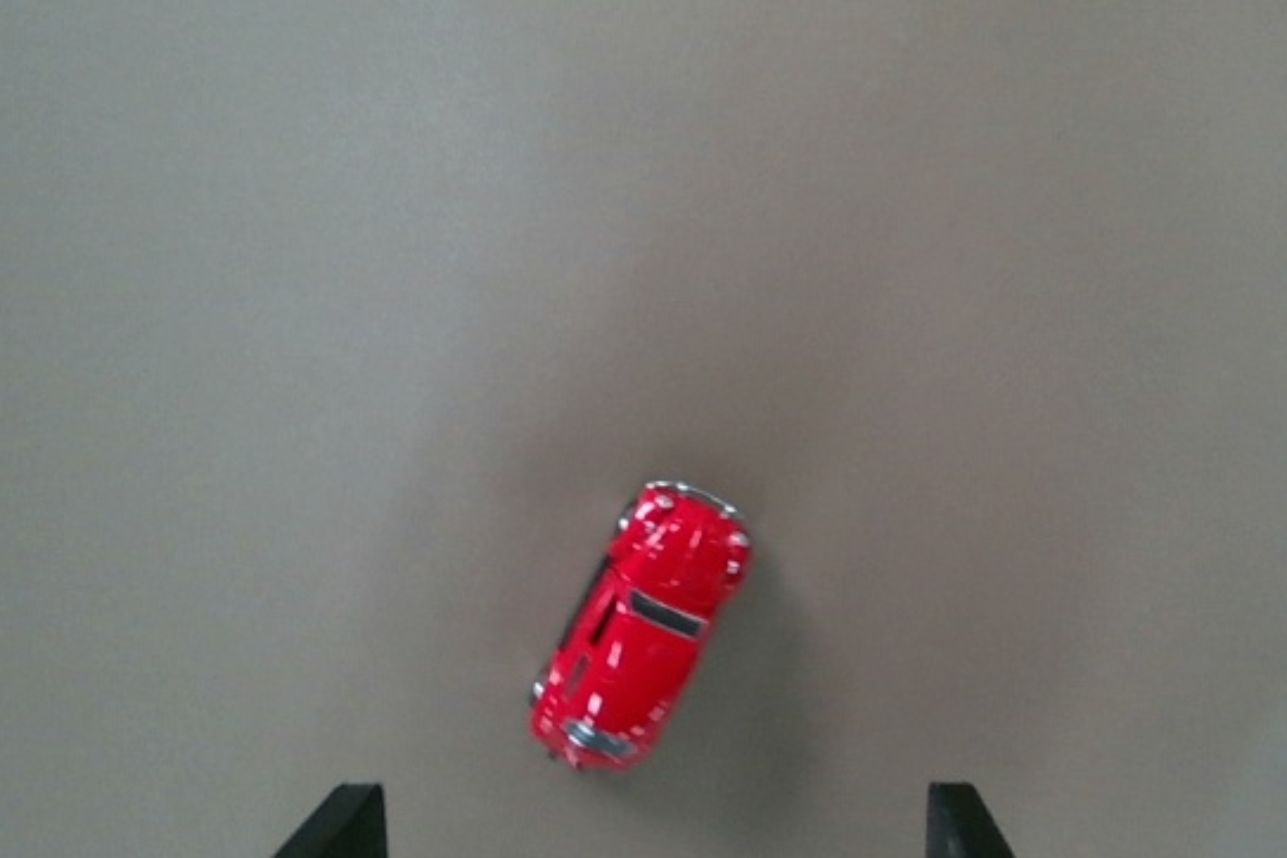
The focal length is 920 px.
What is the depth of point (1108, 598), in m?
0.390
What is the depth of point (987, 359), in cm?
36.2
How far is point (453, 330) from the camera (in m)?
0.321
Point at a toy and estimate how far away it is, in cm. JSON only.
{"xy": [617, 676], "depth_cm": 29.8}
